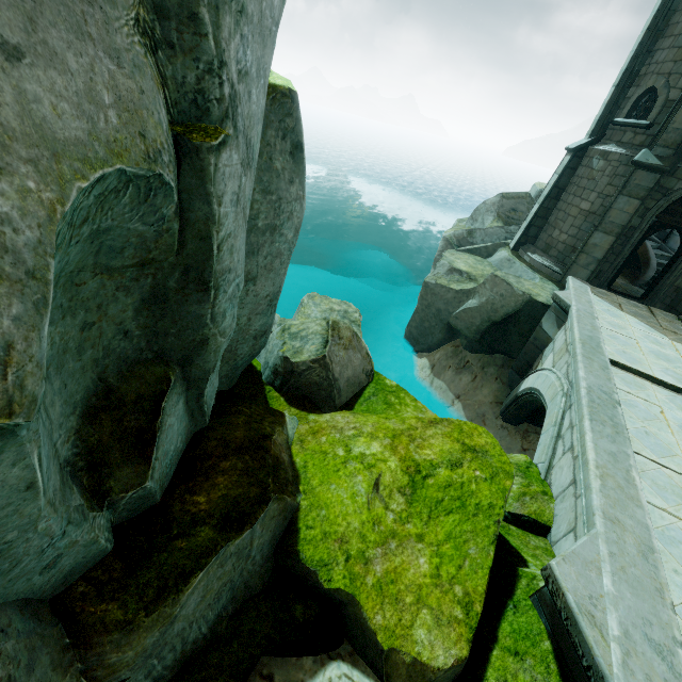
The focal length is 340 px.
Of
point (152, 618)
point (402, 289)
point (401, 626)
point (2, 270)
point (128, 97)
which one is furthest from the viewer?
point (402, 289)

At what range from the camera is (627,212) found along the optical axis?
36.6 ft

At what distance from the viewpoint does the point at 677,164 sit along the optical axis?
10.2 metres

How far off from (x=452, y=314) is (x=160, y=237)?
13025 millimetres

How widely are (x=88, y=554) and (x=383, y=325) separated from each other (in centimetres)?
1873

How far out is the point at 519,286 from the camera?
11797mm

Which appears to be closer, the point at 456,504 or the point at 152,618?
the point at 152,618

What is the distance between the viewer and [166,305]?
101 inches

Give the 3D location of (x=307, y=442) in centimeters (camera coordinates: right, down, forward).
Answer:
(-45, 135, 454)

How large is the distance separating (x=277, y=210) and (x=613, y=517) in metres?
5.59

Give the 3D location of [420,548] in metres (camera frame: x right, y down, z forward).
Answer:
(0.90, 2.35, 3.86)

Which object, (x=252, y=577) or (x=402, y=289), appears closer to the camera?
(x=252, y=577)

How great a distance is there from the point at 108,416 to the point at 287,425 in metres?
2.27

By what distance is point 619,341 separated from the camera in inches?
342

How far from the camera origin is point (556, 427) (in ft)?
21.4

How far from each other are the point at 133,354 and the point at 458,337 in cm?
1283

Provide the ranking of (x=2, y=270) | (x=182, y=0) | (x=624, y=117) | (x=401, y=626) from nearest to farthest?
(x=2, y=270)
(x=182, y=0)
(x=401, y=626)
(x=624, y=117)

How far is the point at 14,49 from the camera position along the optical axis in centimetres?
103

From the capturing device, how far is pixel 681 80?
1019cm

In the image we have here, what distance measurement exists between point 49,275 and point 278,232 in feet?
12.3

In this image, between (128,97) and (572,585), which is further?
(572,585)

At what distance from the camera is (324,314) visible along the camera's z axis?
7.27 m

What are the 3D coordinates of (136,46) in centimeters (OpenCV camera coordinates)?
(-94, -135, 156)
